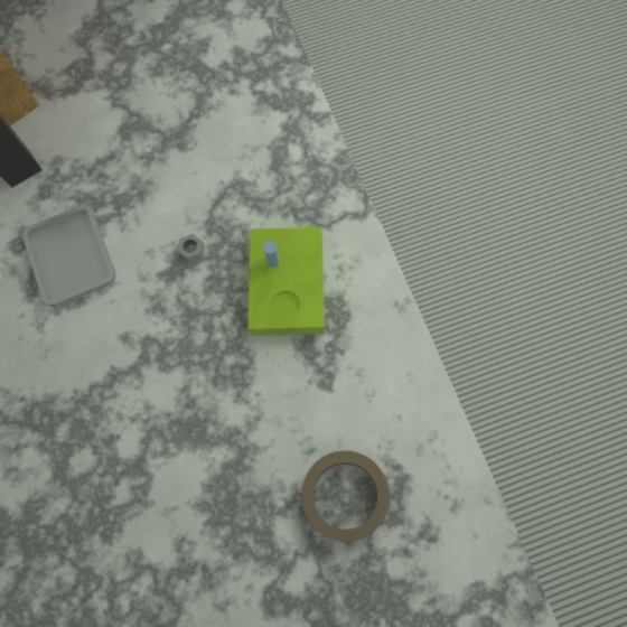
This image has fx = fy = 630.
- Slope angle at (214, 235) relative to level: 0 degrees
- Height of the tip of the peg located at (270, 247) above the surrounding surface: 4.5 centimetres
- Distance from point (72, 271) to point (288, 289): 30.8 centimetres
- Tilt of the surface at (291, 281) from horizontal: 0 degrees
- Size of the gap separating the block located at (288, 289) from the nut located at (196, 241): 6.7 centimetres
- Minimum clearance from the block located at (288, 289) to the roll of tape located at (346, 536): 15.7 centimetres
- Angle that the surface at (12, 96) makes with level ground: 90 degrees
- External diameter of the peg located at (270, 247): 1.6 centimetres
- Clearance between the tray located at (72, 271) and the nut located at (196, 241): 9.2 centimetres
